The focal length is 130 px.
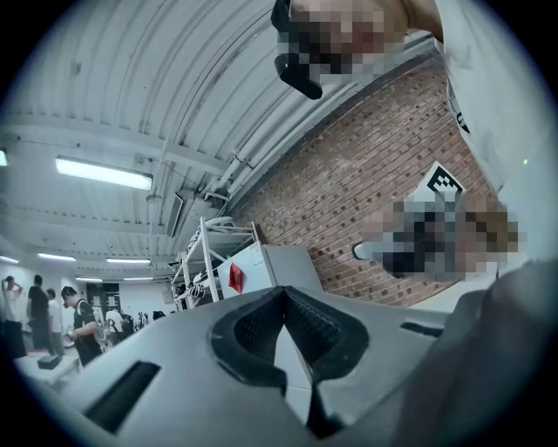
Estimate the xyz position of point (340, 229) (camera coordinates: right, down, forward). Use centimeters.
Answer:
(48.6, 5.8, 100.2)

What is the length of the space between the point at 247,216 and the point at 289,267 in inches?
46.32

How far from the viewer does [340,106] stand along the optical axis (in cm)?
103.6

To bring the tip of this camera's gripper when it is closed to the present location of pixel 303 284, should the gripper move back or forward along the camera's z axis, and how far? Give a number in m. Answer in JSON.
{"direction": "forward", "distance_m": 0.697}

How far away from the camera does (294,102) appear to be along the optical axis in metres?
0.924

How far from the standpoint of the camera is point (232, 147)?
154.8cm

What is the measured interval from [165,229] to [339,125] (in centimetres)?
341.0

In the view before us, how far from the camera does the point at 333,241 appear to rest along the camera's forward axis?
3.371 feet

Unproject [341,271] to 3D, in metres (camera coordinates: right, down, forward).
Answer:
(0.489, 0.392, 0.961)

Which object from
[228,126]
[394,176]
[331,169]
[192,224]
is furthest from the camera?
[192,224]

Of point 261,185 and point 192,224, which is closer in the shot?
point 261,185

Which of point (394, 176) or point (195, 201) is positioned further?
point (195, 201)

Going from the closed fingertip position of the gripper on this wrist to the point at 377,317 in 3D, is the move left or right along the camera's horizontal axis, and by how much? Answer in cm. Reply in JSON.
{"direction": "right", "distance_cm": 4.0}

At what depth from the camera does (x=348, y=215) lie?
0.970 m

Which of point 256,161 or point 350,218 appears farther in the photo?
point 256,161

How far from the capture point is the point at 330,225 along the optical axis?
41.74 inches

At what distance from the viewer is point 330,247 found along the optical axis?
1.042 meters

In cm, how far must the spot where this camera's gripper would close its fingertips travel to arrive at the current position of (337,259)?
102.3

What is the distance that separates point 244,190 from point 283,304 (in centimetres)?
191.4

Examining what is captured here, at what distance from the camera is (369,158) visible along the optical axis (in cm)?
87.8

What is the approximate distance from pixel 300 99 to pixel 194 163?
131.6 cm

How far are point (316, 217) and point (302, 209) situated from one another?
0.165 m

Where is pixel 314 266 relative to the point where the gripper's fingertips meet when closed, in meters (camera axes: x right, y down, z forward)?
(0.295, 0.342, 0.999)

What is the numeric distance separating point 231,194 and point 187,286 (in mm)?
1333

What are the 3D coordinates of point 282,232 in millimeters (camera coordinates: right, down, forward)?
(22, 113, 1374)

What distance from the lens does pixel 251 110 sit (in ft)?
3.922

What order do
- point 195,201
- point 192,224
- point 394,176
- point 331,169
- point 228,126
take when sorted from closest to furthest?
point 394,176 < point 331,169 < point 228,126 < point 195,201 < point 192,224
